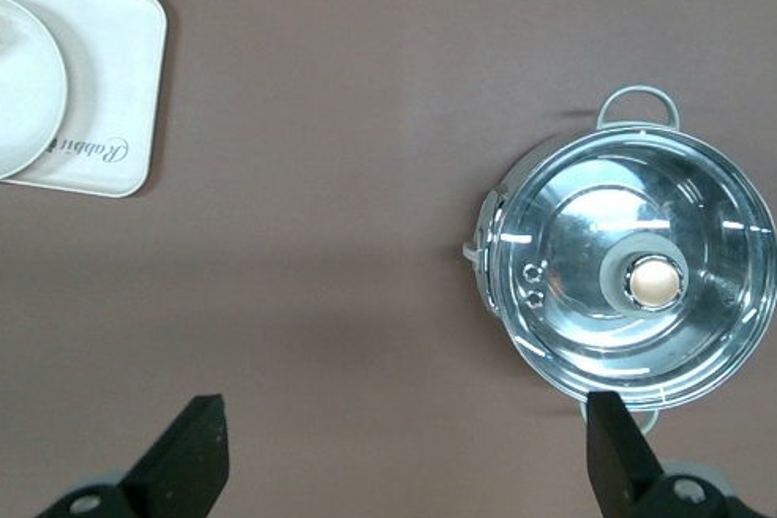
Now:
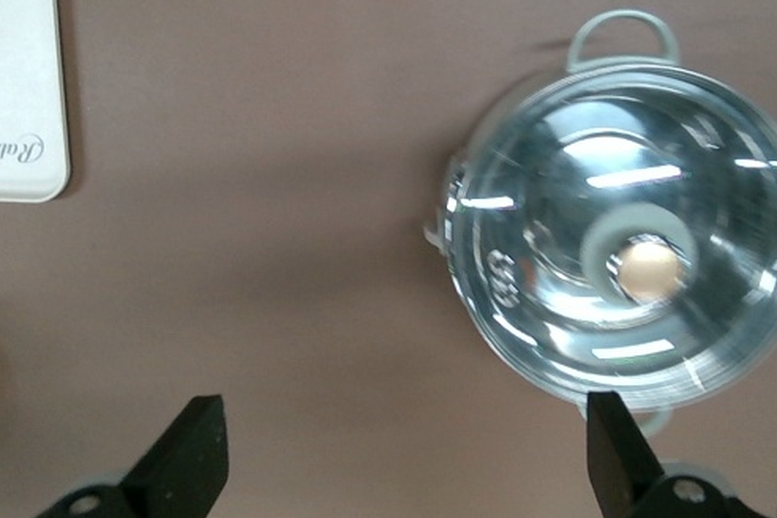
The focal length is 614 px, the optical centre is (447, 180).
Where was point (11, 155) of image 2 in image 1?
[98, 154]
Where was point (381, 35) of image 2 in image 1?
[436, 89]
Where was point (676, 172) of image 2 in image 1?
[669, 225]
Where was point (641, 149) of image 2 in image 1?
[643, 203]
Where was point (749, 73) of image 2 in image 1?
[730, 153]
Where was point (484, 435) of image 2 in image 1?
[483, 450]
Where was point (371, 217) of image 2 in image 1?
[408, 241]
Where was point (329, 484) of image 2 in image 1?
[335, 487]
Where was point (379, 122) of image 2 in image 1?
[426, 160]
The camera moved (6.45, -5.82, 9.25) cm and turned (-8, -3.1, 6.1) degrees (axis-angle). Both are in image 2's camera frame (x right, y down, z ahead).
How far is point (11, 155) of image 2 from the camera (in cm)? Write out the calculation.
In image 1: (98, 154)
Lens distortion: small
Without the rotation = (98, 154) rotated by (8, 3.1, -6.1) degrees = (132, 104)
Shift in x = 132 - 11 = 121 px
Pixels from centre = 132 - 447 = -315 px
Depth = (focal length * move right - pixels from centre * move ahead) / shift = (614 * 6.45 - (-315) * 9.25) / 121 = (3960.3 - (-2913.75)) / 121 = 6874.05 / 121 = 56.8 cm
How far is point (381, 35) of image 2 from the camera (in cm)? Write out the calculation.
In image 1: (436, 89)
Lens distortion: small
Without the rotation = (436, 89) rotated by (8, 3.1, -6.1) degrees = (455, -1)
Shift in x = 455 - 381 = 74 px
Pixels from centre = 455 - 447 = 8 px
Depth = (focal length * move right - pixels from centre * move ahead) / shift = (614 * 6.45 - 8 * 9.25) / 74 = (3960.3 - 74) / 74 = 3886.3 / 74 = 52.5 cm
